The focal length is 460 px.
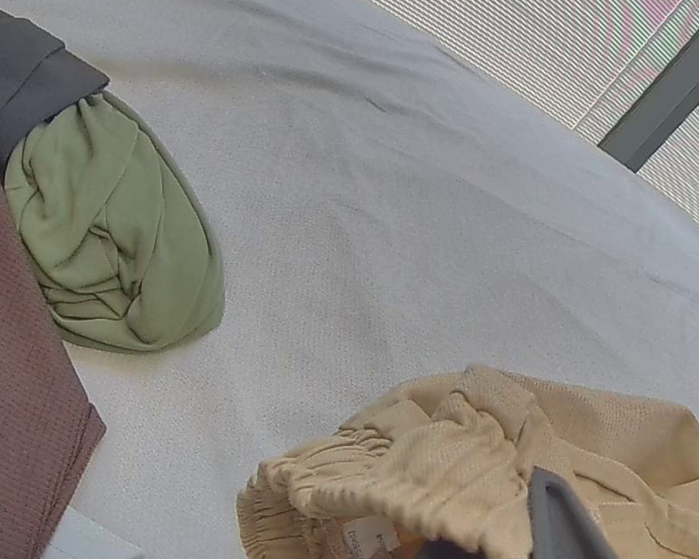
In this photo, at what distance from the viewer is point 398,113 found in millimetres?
537

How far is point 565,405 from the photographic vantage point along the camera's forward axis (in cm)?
17.8

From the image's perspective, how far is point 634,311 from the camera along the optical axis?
0.488 metres

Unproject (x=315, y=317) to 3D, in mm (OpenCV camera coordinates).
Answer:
(-20, 22, 274)

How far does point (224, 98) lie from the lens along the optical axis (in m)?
0.370

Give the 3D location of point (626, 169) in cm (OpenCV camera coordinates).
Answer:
(82.0, -33.2, 118.2)

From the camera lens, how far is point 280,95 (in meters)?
0.420

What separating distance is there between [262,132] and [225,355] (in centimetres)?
20.3

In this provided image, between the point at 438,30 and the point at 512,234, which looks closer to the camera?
the point at 512,234

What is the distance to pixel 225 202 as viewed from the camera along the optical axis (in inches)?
11.82

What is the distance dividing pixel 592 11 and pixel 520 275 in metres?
1.080

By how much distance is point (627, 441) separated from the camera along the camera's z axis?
0.614ft

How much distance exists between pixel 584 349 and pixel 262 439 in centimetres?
30.0

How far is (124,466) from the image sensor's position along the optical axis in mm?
179

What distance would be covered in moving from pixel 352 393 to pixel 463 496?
0.186m

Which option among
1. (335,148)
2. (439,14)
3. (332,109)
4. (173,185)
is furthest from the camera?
(439,14)

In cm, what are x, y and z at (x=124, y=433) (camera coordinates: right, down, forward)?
(-9.5, 6.3, 18.8)

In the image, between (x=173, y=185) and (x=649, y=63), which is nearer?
(x=173, y=185)

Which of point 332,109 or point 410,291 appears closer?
point 410,291

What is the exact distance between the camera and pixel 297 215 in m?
0.326

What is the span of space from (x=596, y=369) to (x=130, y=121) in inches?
15.70

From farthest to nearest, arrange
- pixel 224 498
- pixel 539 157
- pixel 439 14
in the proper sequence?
pixel 439 14 → pixel 539 157 → pixel 224 498

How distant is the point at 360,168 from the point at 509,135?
0.437 metres
